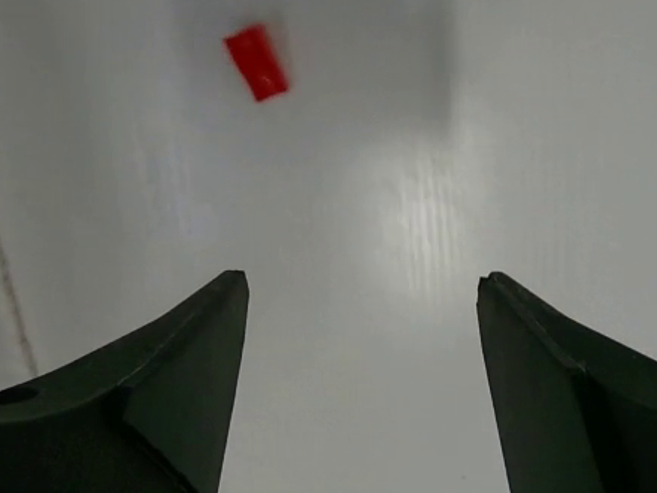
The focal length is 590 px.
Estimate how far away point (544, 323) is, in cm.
10.5
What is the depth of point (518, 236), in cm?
29.5
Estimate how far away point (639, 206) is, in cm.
29.0
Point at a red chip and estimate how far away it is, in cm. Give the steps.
Pixel: (250, 47)
Endpoints: (242, 30), (273, 95)
Span in the image = √((273 − 242)² + (95 − 30)²) = 72 px
True span ≈ 3.1 cm
Distance = focal length × true span ÷ span in the image = 590 × 3.1 ÷ 72 = 25.4 cm
